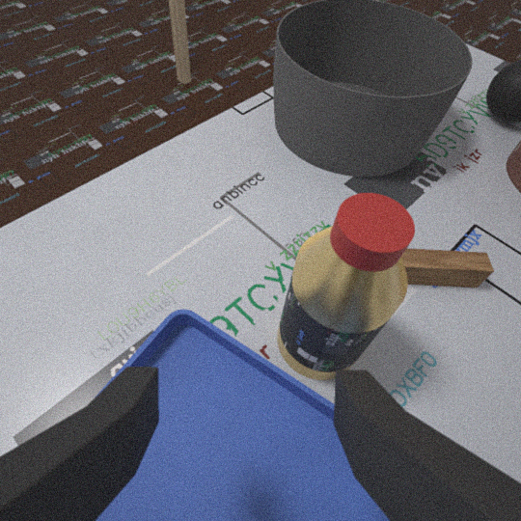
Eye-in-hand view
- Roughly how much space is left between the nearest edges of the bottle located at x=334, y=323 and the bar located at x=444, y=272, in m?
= 0.044
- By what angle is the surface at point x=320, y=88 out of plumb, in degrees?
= 0
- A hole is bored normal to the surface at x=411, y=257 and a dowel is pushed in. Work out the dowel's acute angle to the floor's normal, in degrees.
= 0
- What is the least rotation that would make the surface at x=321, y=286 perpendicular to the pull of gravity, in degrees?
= 61
